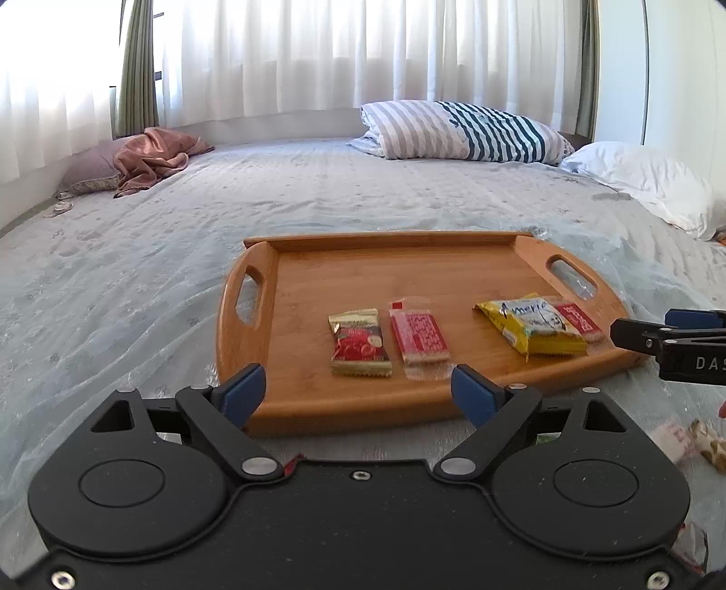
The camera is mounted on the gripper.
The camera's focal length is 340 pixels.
Q1. In this photo, does the spot at (576, 291) lie less than 50 centimeters from the point the shot was taken from?
A1. yes

Q2. How much more remote from the camera is the spot at (100, 100) than the spot at (621, 385)?
A2. 70.2 centimeters

Q3. How far back from the lens is the spot at (274, 20)?
A3. 116.3 centimeters

Q4. Which is nearer in depth, the spot at (414, 56) or the spot at (485, 228)?
A4. the spot at (485, 228)

Q5. Tell me the distance from the viewpoint to the spot at (332, 516).
A5. 4.7 centimeters

